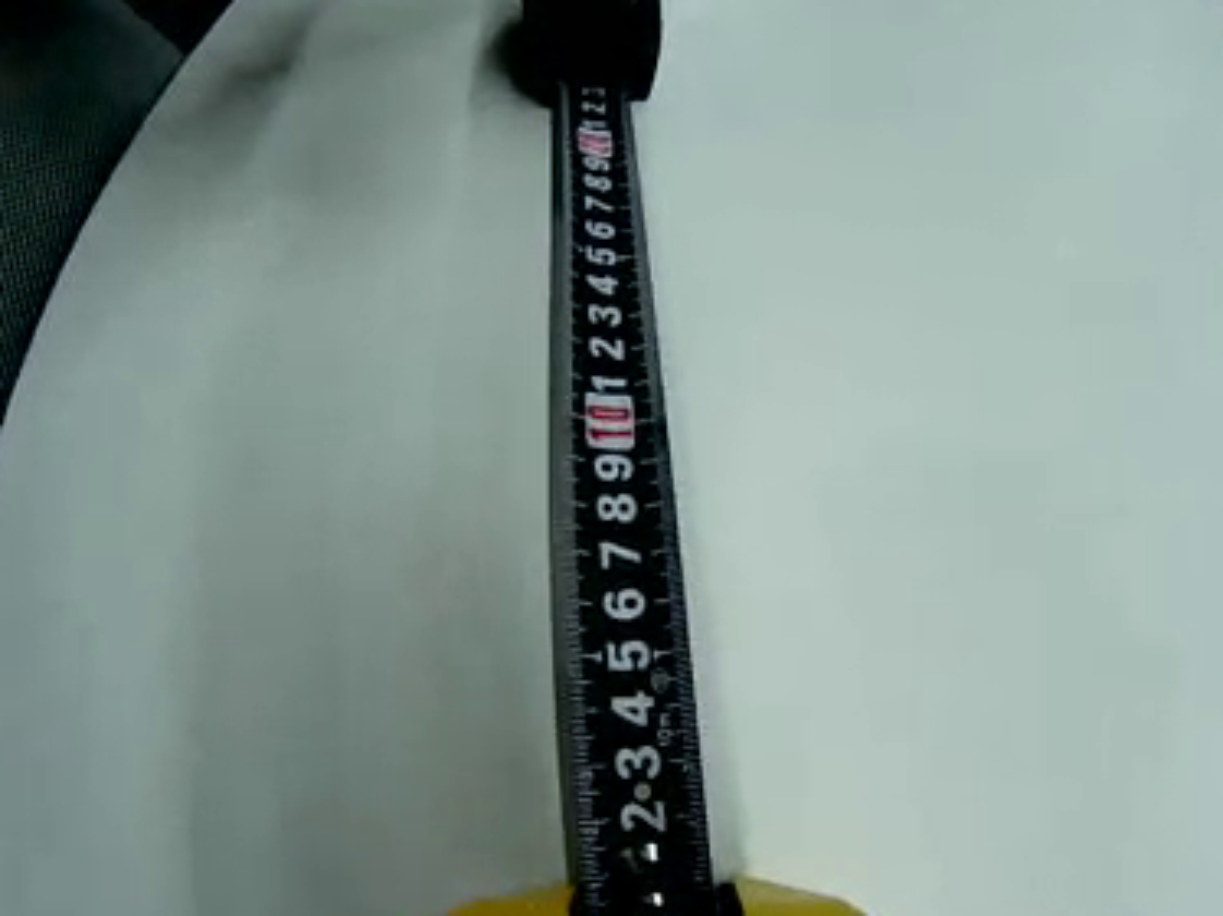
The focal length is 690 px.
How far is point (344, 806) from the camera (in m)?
0.133
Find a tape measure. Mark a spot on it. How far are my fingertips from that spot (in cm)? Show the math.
Where the fingertips would meet: pixel (650, 880), depth ≈ 12.5 cm
Tape measure: pixel (629, 714), depth ≈ 12.1 cm
Ahead = object depth − fingertip depth = 12.1 − 12.5 = -0.4 cm
Right of the fingertips ≈ -0.4 cm
Down from the fingertips ≈ -3.5 cm
Straight-line distance = √(ahead² + right² + down²) = √((-0.4)² + (-0.4)² + (-3.5)²) = 3.5 cm
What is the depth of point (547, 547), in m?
0.149
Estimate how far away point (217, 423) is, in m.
0.164
